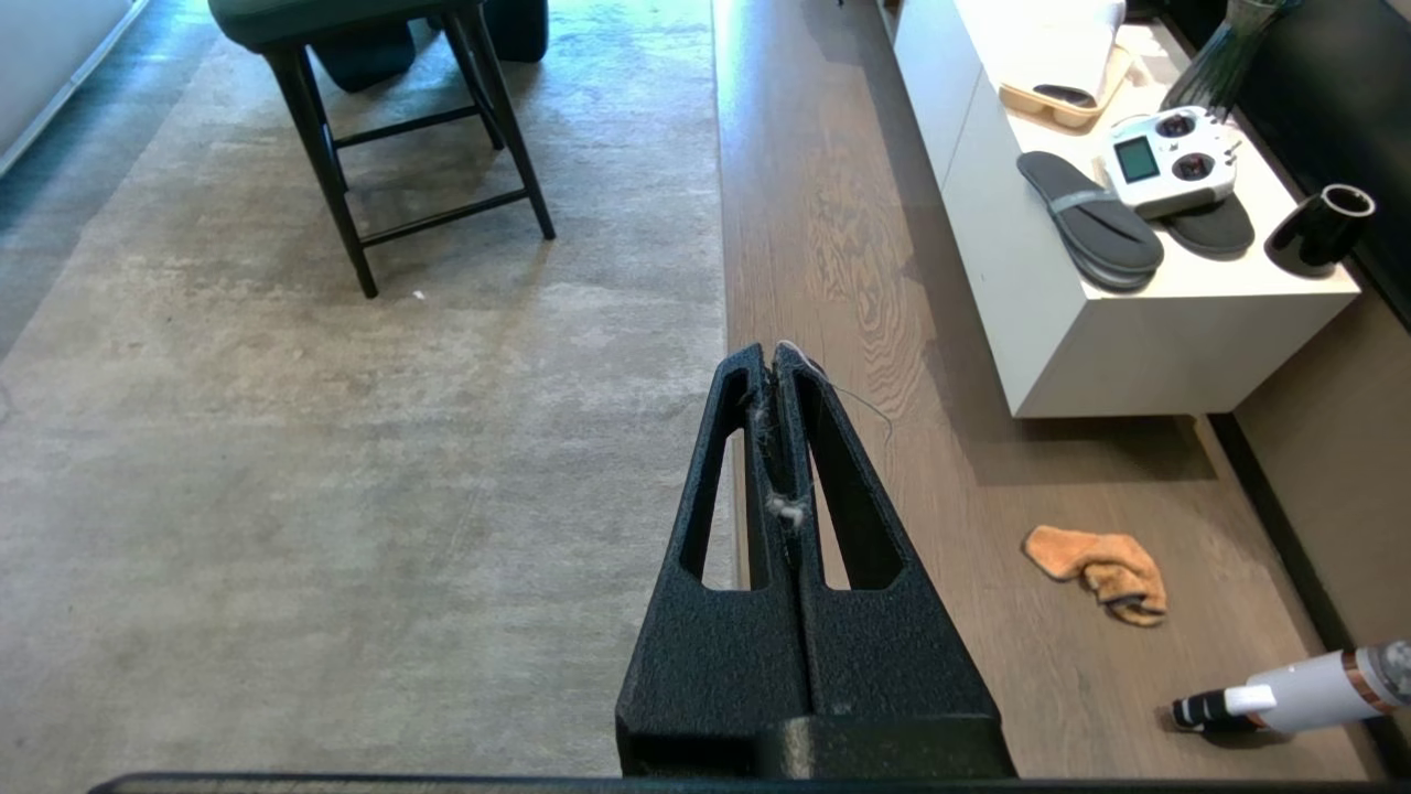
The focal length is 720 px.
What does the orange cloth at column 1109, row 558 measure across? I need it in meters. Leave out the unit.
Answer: 0.105
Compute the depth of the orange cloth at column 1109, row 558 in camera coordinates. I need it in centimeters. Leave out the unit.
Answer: 113.6
